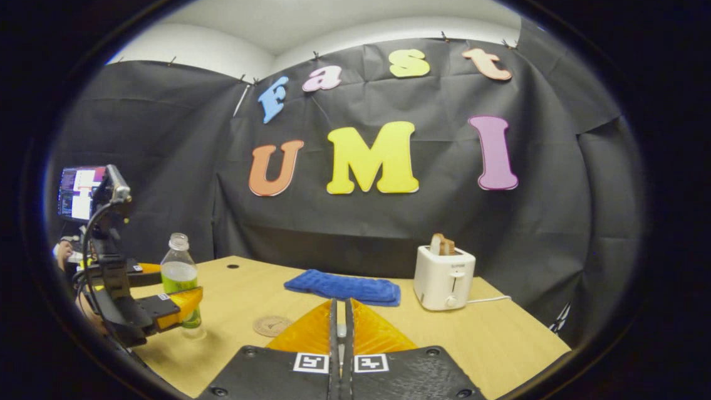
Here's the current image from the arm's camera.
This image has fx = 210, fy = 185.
**Question:** Find the depth of the white toaster seen at 443,278. Report lengths in millimeters. Answer in a sentence.
**Answer:** Seen from the camera, the white toaster seen at 443,278 lies at a depth of 421 mm.

**Question:** how far away is the spot at 254,264 from the camera in this shot
Report lengths in millimeters. Answer in a sentence.
**Answer:** The spot at 254,264 appears at a camera distance of 818 mm.

**Question:** Could you work out the distance between the white toaster seen at 443,278 and the coaster seen at 272,325 (millimeters)? Answer in a sentence.
**Answer:** distance from the white toaster seen at 443,278 to the coaster seen at 272,325 is roughly 422 mm

**Question:** Say the depth of the coaster seen at 272,325. Report lengths in millimeters. Answer in a sentence.
**Answer:** From where the picture was taken, the coaster seen at 272,325 is about 345 mm away.

**Question:** Ranking the spot at 394,148 and the folded blue cloth seen at 342,288 by distance from the camera, which comes out farther? Answer in a sentence.
**Answer:** Out of the spot at 394,148 and the folded blue cloth seen at 342,288, the one further from the camera is the spot at 394,148.

**Question:** Which object has the greater depth, the spot at 225,281 or the spot at 306,68? Answer in a sentence.
**Answer:** When the spot at 225,281 and the spot at 306,68 are compared by camera distance, the farther is the spot at 306,68.

